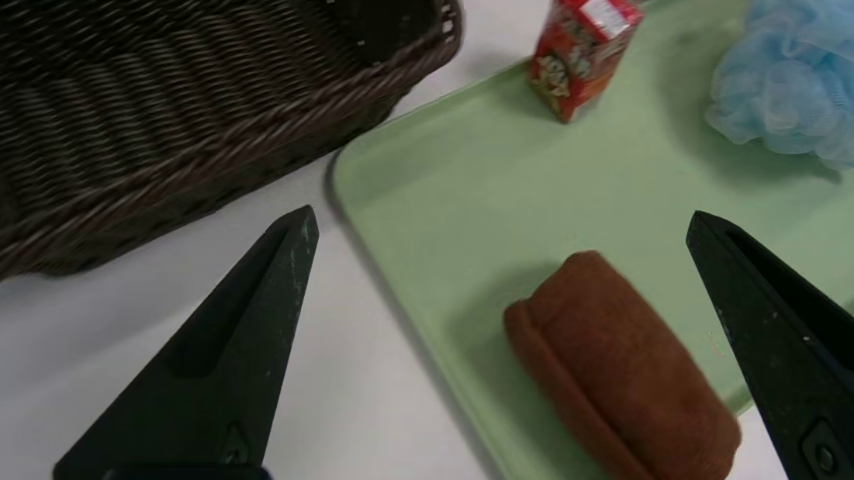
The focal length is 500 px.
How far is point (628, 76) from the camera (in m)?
0.381
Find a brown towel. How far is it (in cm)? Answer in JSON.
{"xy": [626, 379], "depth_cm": 23.8}
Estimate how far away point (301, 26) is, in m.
0.359
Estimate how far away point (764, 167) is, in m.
0.361
